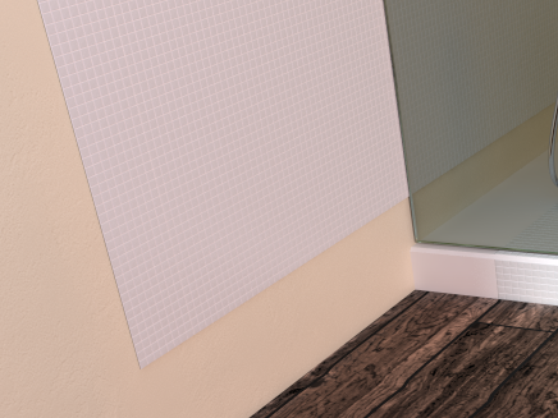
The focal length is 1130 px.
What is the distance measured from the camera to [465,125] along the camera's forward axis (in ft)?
9.20

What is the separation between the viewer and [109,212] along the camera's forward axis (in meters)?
2.10

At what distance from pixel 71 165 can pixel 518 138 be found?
3.87 ft

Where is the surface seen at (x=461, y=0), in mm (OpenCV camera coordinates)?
(424, -480, 2689)

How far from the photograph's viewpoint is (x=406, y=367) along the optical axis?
2.62 meters

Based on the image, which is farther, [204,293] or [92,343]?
[204,293]

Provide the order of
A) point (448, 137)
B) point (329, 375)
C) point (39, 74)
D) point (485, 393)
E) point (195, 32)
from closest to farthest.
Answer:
point (39, 74)
point (195, 32)
point (485, 393)
point (329, 375)
point (448, 137)

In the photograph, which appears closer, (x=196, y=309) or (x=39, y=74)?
(x=39, y=74)

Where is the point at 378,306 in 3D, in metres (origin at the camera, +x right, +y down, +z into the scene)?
(0.26, 0.25, 2.91)

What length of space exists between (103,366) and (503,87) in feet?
3.91

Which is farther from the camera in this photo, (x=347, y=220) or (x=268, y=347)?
(x=347, y=220)

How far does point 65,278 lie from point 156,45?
479 millimetres

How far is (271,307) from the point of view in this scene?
8.32ft

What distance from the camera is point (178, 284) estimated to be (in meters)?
2.27

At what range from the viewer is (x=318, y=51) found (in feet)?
8.55

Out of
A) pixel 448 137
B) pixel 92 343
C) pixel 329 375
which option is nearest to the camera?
pixel 92 343

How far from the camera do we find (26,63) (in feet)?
6.34

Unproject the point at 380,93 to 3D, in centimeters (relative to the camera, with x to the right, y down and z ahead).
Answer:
(25, -28, 283)

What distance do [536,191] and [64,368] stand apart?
1.28 metres

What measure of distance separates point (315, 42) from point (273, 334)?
26.0 inches

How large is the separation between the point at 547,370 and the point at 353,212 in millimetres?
608

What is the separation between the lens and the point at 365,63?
277 centimetres

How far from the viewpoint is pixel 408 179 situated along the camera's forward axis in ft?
9.71
